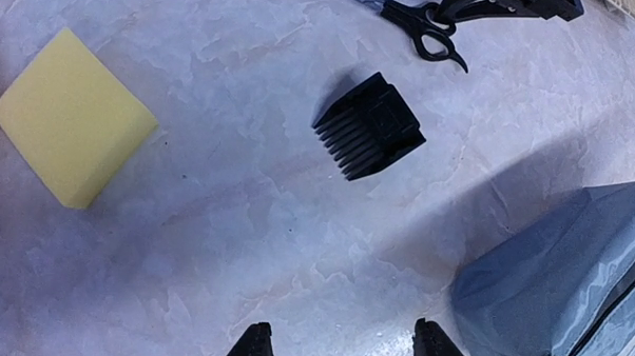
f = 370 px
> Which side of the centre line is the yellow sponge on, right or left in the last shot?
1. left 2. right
1.
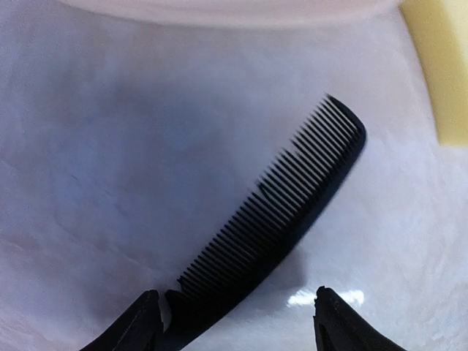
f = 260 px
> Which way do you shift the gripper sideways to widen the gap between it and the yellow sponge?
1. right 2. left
2.
